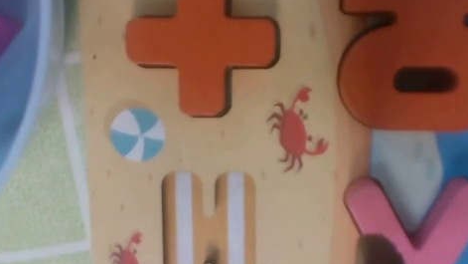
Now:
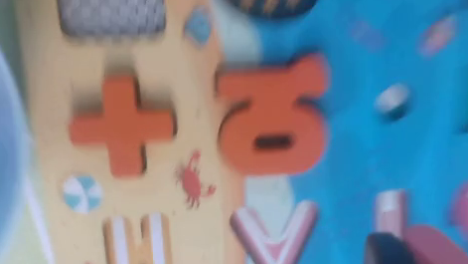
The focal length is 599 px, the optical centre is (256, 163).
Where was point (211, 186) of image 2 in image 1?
[321, 141]
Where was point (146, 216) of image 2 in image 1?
[223, 176]
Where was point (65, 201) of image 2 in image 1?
[113, 143]
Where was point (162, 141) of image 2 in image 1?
[256, 69]
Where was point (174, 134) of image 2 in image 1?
[275, 60]
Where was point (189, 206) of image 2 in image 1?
[286, 167]
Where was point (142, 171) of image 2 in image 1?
[224, 110]
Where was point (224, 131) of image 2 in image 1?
[349, 58]
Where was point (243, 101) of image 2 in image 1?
[384, 13]
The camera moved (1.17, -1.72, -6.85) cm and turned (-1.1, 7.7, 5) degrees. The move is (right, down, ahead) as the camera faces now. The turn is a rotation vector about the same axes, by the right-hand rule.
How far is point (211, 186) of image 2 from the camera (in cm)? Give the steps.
Same point in image 1: (321, 141)
Lens distortion: small
Corrected for the turn = (321, 141) rotated by (1.1, -7.7, -5) degrees = (238, 128)
Disparity in y = 128 − 186 = -58 px
Pixels from centre = 128 − 163 = -35 px
Depth = (focal length × move down − pixels from centre × move ahead) / disparity = (599 × (-1.72) − (-35) × (-6.85)) / (-58) = (-1030.28 − 239.75) / (-58) = -1270.03 / (-58) = 21.9 cm
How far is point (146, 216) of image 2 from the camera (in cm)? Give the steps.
Same point in image 1: (223, 176)
Lens distortion: small
Corrected for the turn = (223, 176) rotated by (1.1, -7.7, -5) degrees = (142, 171)
Disparity in y = 171 − 216 = -45 px
Pixels from centre = 171 − 163 = 8 px
Depth = (focal length × move down − pixels from centre × move ahead) / disparity = (599 × (-1.72) − 8 × (-6.85)) / (-45) = (-1030.28 − (-54.8)) / (-45) = -975.48 / (-45) = 21.7 cm
